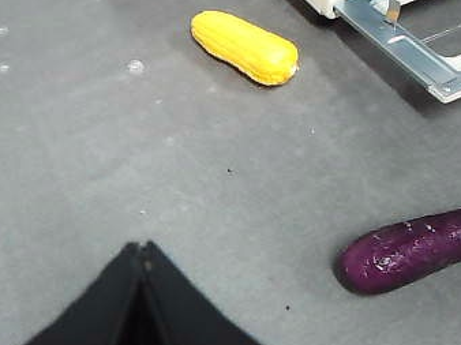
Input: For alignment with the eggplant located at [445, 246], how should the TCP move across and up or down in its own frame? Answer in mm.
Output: right 207 / down 147
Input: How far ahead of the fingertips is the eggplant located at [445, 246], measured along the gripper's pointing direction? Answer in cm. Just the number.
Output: 27
